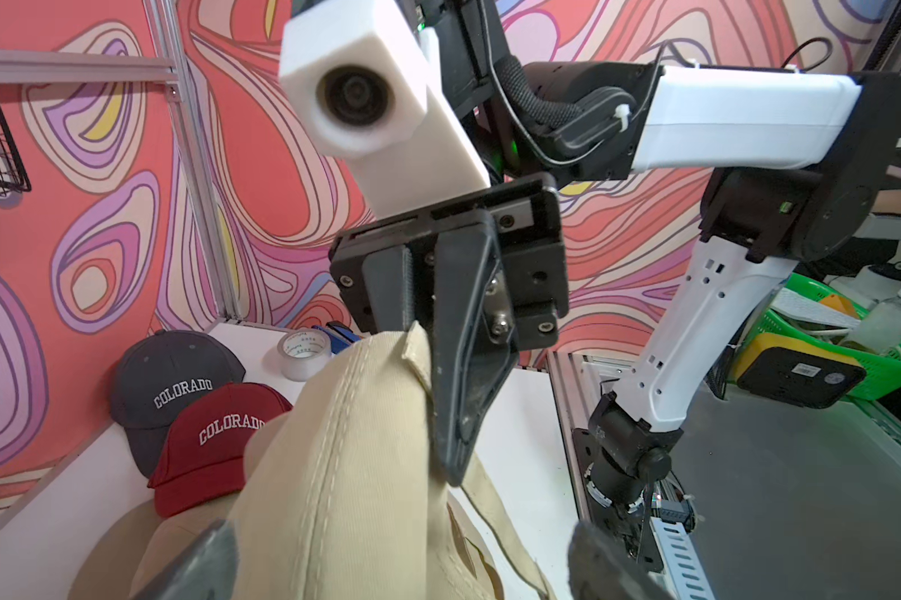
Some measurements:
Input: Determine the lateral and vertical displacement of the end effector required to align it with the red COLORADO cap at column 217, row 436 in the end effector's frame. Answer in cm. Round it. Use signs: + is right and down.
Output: (-22, 23)
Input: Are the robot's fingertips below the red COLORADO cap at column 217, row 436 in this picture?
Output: yes
